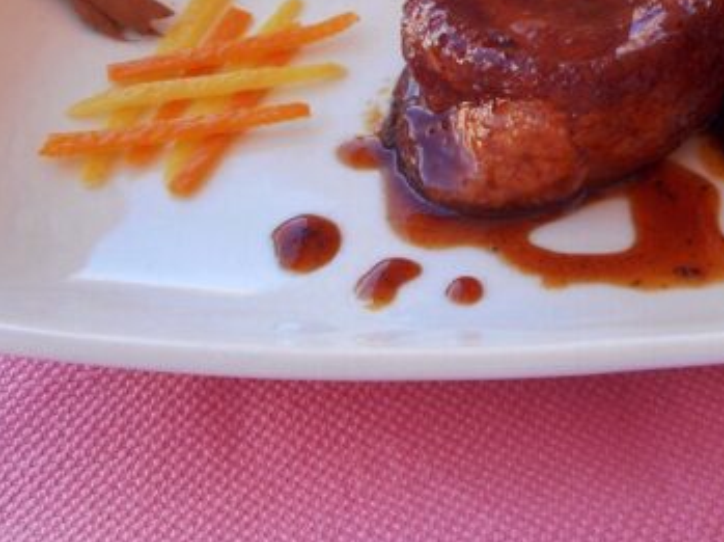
- At what distance from the camera does the point at (135, 414) appear, in inches?
- ~16.1 inches
- Which of the point at (370, 42) and the point at (550, 416) is the camera farther from?
- the point at (370, 42)
- Is distance camera to the orange peel strip @ (202, 88) smaller than 40 inches? Write 1 for yes and 0 for no.
- 1
- What's the depth to the point at (677, 106), in inches?
- ~17.7 inches
- How far is the orange peel strip @ (202, 88) located from the point at (550, 416), in inches?
- ~5.0 inches
- Distance from the point at (677, 106) to the point at (370, 42), in inches?
- ~3.6 inches
